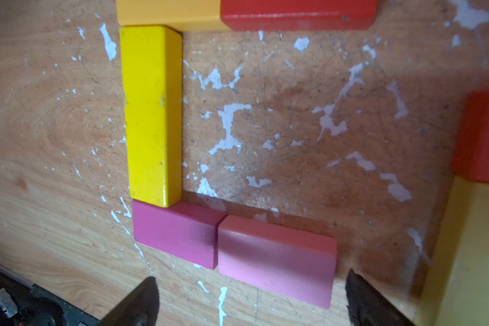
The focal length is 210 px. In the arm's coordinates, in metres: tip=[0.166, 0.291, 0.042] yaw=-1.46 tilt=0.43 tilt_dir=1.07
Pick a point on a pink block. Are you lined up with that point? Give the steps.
Pink block: at (282, 260)
Spot straight below the gripper: (264, 266)
Error right in the image ≈ 0.009 m
Error up in the image ≈ 0.006 m
Image right, in the arm's axes = (cos(yaw), sin(yaw)) = (cos(-1.46), sin(-1.46)) = (0.111, -0.994)
Image up, in the arm's axes = (-sin(yaw), cos(yaw)) = (0.994, 0.111)
Move = error right * image right + error up * image up = 0.009 * (0.111, -0.994) + 0.006 * (0.994, 0.111) = (0.007, -0.008) m
Target = tip + move = (0.166, 0.291) + (0.007, -0.008) = (0.173, 0.283) m
Length of the move = sqrt(0.007^2 + (-0.008)^2) = 0.011 m
Lined up (within 0.02 m)? 0.011 < 0.02, so yes
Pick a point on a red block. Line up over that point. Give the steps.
Red block: at (256, 7)
Spot straight below the gripper: (264, 266)
Error right in the image ≈ -0.005 m
Error up in the image ≈ 0.111 m
Image right, in the arm's axes = (cos(yaw), sin(yaw)) = (cos(-1.46), sin(-1.46)) = (0.111, -0.994)
Image up, in the arm's axes = (-sin(yaw), cos(yaw)) = (0.994, 0.111)
Move = error right * image right + error up * image up = -0.005 * (0.111, -0.994) + 0.111 * (0.994, 0.111) = (0.110, 0.017) m
Target = tip + move = (0.166, 0.291) + (0.110, 0.017) = (0.276, 0.308) m
Length of the move = sqrt(0.110^2 + 0.017^2) = 0.111 m
Lined up already (within 0.02 m)? 0.111 >= 0.02, so no
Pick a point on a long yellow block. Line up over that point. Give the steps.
Long yellow block: at (150, 45)
Spot straight below the gripper: (264, 266)
Error right in the image ≈ -0.062 m
Error up in the image ≈ 0.104 m
Image right, in the arm's axes = (cos(yaw), sin(yaw)) = (cos(-1.46), sin(-1.46)) = (0.111, -0.994)
Image up, in the arm's axes = (-sin(yaw), cos(yaw)) = (0.994, 0.111)
Move = error right * image right + error up * image up = -0.062 * (0.111, -0.994) + 0.104 * (0.994, 0.111) = (0.096, 0.073) m
Target = tip + move = (0.166, 0.291) + (0.096, 0.073) = (0.262, 0.364) m
Length of the move = sqrt(0.096^2 + 0.073^2) = 0.121 m
Lined up already (within 0.02 m)? 0.121 >= 0.02, so no
